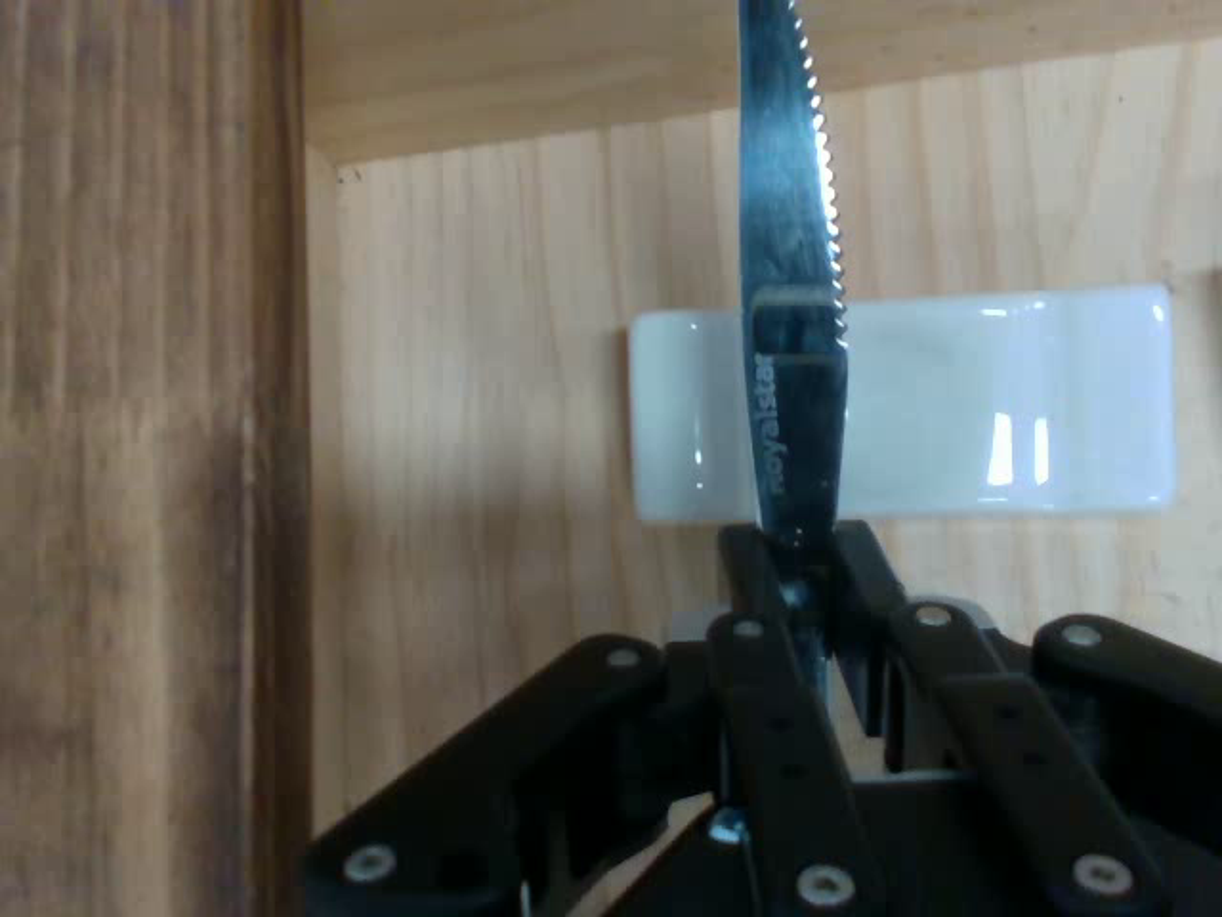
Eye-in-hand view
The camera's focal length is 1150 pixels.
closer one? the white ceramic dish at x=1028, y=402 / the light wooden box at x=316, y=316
white ceramic dish

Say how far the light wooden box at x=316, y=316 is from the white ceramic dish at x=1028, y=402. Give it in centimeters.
15.4

